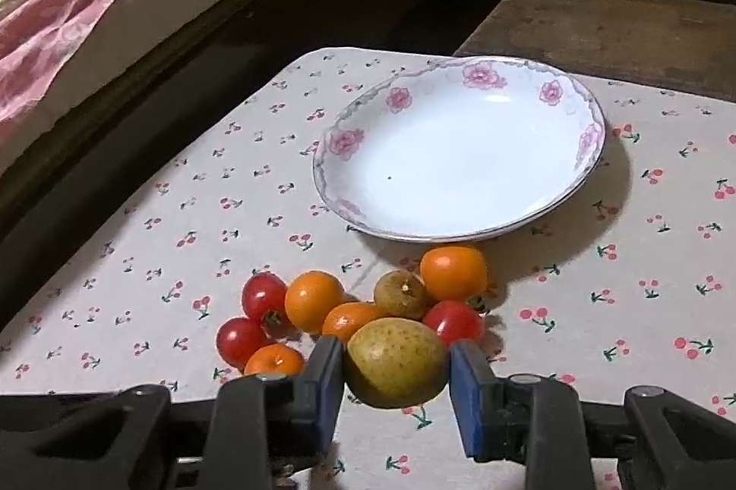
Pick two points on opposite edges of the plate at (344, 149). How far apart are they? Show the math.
Actual size ≈ 18.3 cm
Edge pixels: (314, 158), (605, 143)
Apparent size = √((605 − 314)² + (158 − 143)²) = 291 px
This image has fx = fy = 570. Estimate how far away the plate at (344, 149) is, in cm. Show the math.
Distance from the camera = focal length × actual size / apparent size = 570 × 18.3 / 291 = 35.8 cm
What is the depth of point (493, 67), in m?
0.399
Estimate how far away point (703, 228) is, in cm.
28.2
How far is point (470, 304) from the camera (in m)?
0.294
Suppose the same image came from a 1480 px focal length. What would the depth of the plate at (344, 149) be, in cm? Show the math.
Distance from the camera = focal length × actual size / apparent size = 1480 × 18.3 / 291 = 93.1 cm
